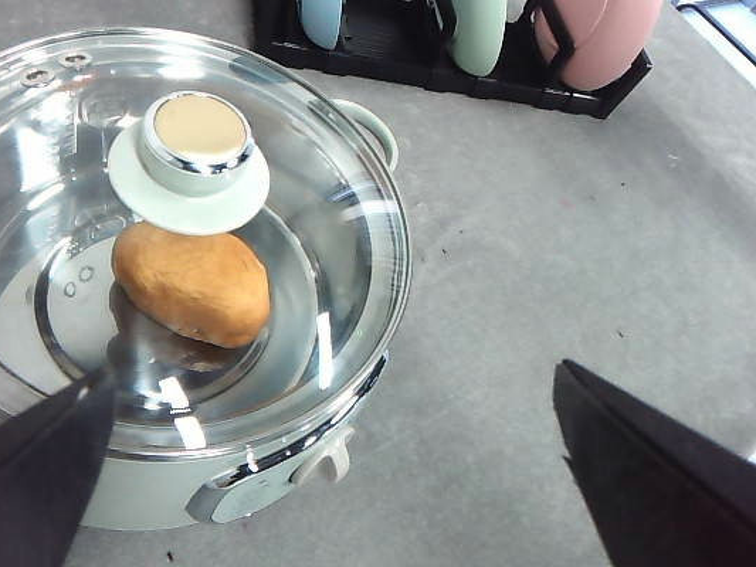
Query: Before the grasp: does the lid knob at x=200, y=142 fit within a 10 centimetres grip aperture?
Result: Yep.
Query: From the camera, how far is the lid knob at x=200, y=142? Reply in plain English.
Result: In this image, the depth of the lid knob at x=200, y=142 is roughly 27 centimetres.
